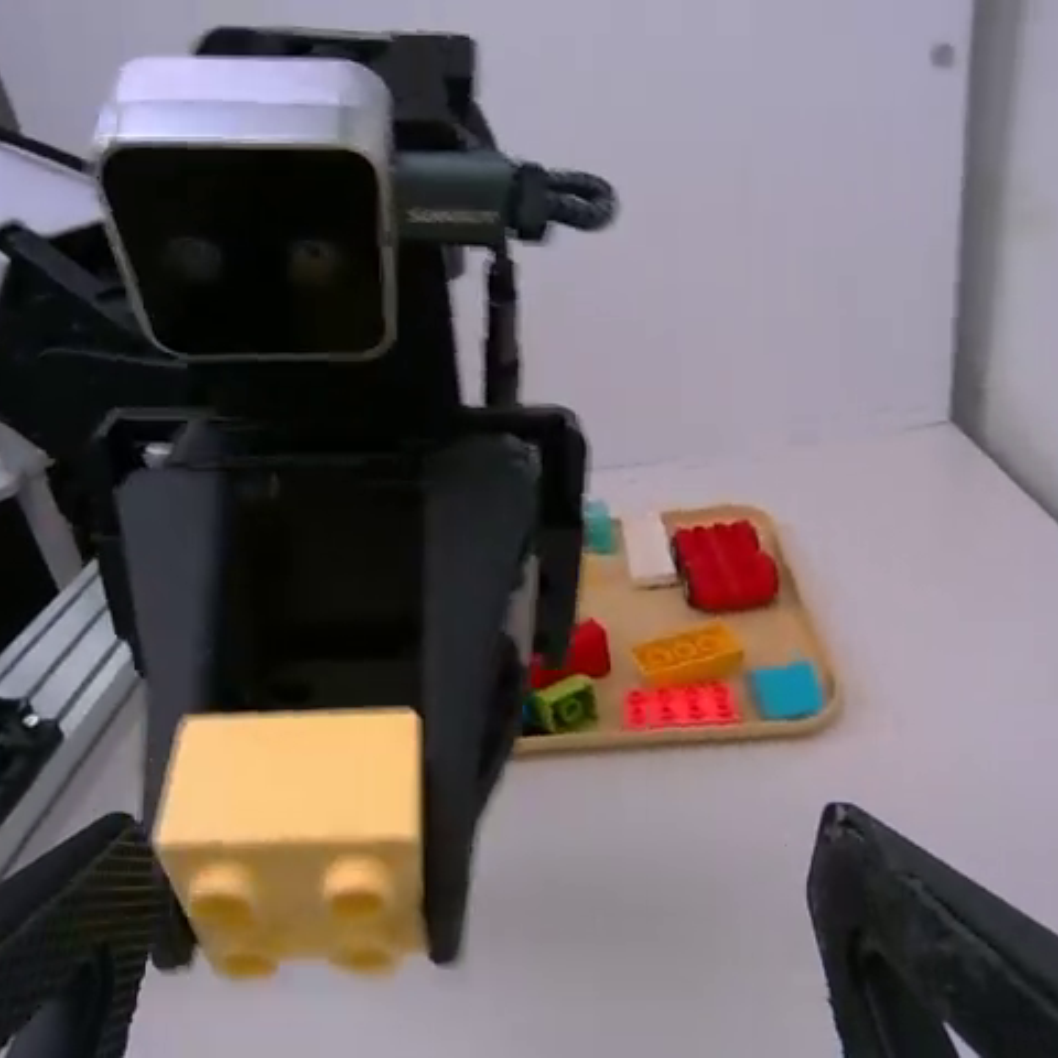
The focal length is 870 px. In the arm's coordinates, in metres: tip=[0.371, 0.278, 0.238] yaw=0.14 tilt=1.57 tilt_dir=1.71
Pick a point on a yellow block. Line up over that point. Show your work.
Yellow block: at (285, 836)
Going straight down, the gripper lands: below the image
Offset right in the image ~ -0.023 m
Offset up in the image ~ 0.006 m
Image right, in the arm's axes = (cos(yaw), sin(yaw)) = (cos(0.14), sin(0.14)) = (0.990, 0.140)
Image up, in the arm's axes = (-sin(yaw), cos(yaw)) = (-0.140, 0.990)
Move = offset right * image right + offset up * image up = -0.023 * (0.990, 0.140) + 0.006 * (-0.140, 0.990) = (-0.024, 0.003) m
Goal = tip + move = (0.371, 0.278) + (-0.024, 0.003) = (0.347, 0.281) m
Length of the move = sqrt((-0.024)**2 + 0.003**2) = 0.024 m
Lined up before moving (within 0.02 m)? 0.024 >= 0.02, so no
